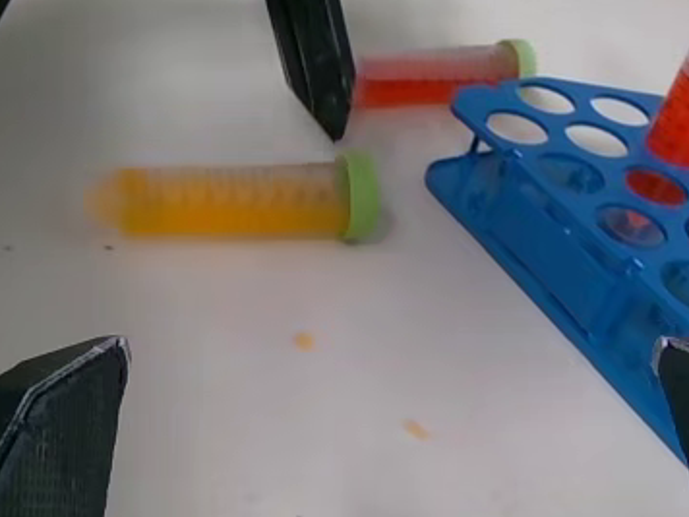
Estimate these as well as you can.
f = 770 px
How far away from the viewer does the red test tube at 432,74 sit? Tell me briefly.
The estimated depth of the red test tube at 432,74 from the camera is 39.7 centimetres.
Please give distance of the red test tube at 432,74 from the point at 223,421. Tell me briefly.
The distance from the red test tube at 432,74 to the point at 223,421 is 22.9 centimetres.
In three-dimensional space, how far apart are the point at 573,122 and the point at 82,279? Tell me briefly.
A string stretched from the point at 573,122 to the point at 82,279 would measure 21.4 centimetres.
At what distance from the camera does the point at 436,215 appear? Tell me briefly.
The camera is separated from the point at 436,215 by 34.2 centimetres.
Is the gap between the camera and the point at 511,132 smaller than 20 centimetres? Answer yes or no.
No
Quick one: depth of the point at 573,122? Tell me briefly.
The estimated depth of the point at 573,122 from the camera is 33.7 centimetres.
